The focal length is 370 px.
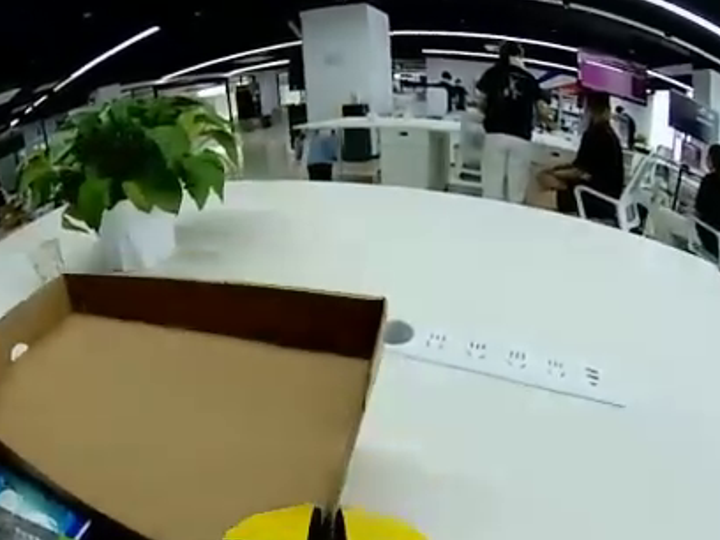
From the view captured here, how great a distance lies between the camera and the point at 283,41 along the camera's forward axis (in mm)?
4905

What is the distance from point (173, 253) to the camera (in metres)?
0.600

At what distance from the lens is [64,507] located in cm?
12.3

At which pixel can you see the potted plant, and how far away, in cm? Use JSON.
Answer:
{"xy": [142, 168], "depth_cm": 44.9}

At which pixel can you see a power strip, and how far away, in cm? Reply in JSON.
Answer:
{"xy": [512, 357], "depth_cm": 34.2}

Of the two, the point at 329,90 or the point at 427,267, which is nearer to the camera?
the point at 427,267

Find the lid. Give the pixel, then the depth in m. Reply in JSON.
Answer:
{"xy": [186, 406], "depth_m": 0.176}

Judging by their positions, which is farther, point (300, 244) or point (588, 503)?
point (300, 244)

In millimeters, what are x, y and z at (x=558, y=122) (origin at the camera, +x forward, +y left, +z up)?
(4577, -2867, 2226)

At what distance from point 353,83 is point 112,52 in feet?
11.743

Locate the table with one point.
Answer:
(627,512)

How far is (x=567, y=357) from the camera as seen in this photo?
340 mm

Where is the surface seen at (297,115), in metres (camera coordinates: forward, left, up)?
(5.123, 0.859, 2.302)

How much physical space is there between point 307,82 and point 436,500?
5.539m

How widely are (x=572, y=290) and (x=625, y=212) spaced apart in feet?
6.740

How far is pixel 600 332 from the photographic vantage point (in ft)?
1.236

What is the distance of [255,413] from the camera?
17.5 cm

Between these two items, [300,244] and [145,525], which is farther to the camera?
[300,244]

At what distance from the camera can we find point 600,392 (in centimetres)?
29.1

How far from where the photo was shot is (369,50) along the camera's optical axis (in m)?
4.555

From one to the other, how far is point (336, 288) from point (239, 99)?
5.887 m
